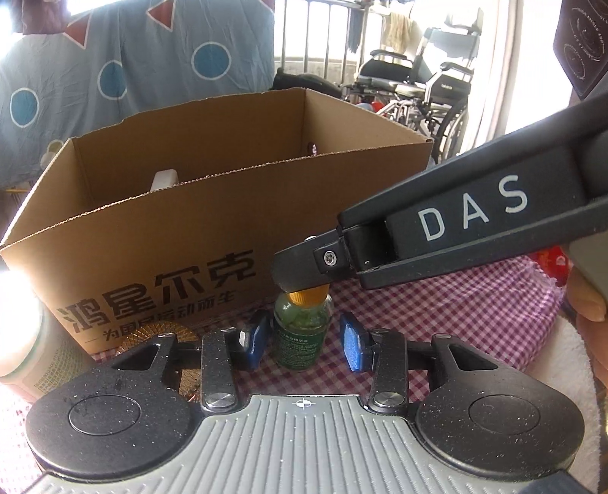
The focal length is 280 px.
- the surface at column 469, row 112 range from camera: 89.9 centimetres.
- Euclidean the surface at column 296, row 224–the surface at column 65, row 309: 14.6 centimetres.
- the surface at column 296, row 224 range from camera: 16.6 centimetres.
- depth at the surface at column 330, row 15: 122.6 centimetres.
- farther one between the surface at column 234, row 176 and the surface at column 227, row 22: The surface at column 227, row 22.
